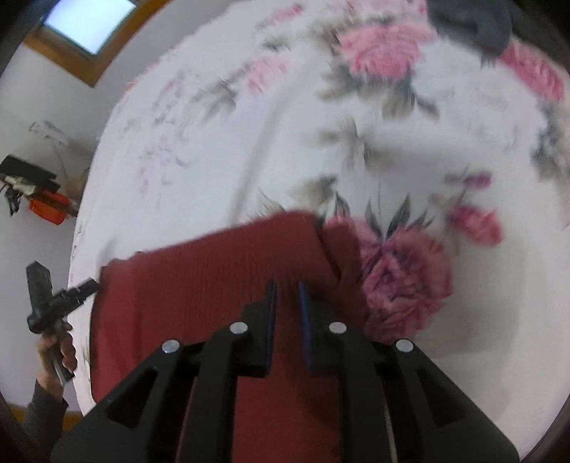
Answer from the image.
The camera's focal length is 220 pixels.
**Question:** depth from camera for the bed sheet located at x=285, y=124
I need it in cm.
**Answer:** 19.7 cm.

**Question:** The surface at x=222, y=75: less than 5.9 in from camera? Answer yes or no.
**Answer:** No.

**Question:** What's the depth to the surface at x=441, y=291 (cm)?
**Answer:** 9.9 cm.

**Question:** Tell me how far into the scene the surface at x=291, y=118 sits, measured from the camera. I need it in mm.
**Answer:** 196 mm.

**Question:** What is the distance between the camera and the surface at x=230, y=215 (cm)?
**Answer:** 20.2 cm.

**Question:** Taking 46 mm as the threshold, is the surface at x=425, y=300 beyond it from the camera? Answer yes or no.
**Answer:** Yes.

